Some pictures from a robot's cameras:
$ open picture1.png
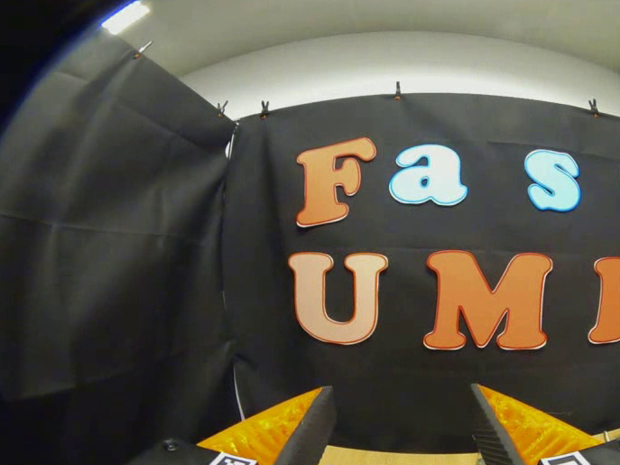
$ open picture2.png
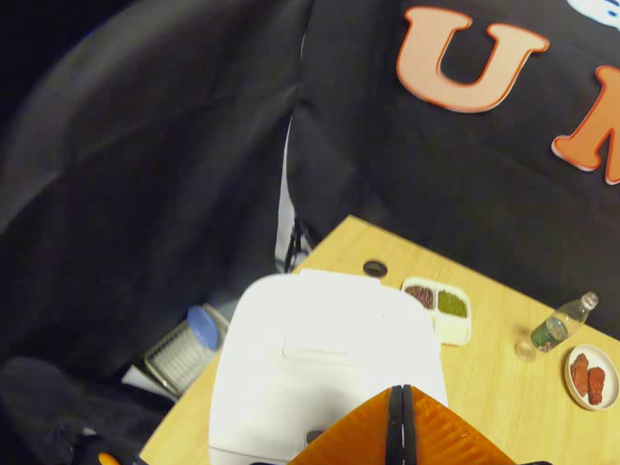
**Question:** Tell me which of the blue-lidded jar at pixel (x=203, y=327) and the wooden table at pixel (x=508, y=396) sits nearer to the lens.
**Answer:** Depth-wise, of the blue-lidded jar at pixel (x=203, y=327) and the wooden table at pixel (x=508, y=396), the nearer is the wooden table.

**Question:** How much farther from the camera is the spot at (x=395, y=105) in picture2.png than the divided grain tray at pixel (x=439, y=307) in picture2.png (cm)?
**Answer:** The range offset of the spot at (x=395, y=105) in picture2.png beyond the divided grain tray at pixel (x=439, y=307) in picture2.png is 13.3cm.

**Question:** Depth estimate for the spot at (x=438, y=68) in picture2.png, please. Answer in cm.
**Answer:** The photo places the spot at (x=438, y=68) in picture2.png at a depth of 53.4cm.

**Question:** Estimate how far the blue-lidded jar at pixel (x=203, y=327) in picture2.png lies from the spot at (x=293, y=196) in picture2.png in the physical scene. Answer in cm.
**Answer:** The vector from the spot at (x=293, y=196) in picture2.png to the blue-lidded jar at pixel (x=203, y=327) in picture2.png has a length of 73.2cm.

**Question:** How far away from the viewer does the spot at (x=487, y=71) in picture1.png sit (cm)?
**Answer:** The estimated depth of the spot at (x=487, y=71) in picture1.png from the camera is 94.5cm.

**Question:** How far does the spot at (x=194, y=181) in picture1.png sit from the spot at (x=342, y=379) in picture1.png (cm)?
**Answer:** Measured in 3D, the distance from the spot at (x=342, y=379) in picture1.png to the spot at (x=194, y=181) in picture1.png is 93.3cm.

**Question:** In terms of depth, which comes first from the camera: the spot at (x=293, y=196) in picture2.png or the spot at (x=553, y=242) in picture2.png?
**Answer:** From the camera's viewpoint, the closer of the spot at (x=293, y=196) in picture2.png and the spot at (x=553, y=242) in picture2.png is the spot at (x=553, y=242) in picture2.png.

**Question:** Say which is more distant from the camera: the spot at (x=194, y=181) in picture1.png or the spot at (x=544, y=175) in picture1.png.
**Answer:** Out of the spot at (x=194, y=181) in picture1.png and the spot at (x=544, y=175) in picture1.png, the one further from the camera is the spot at (x=194, y=181) in picture1.png.

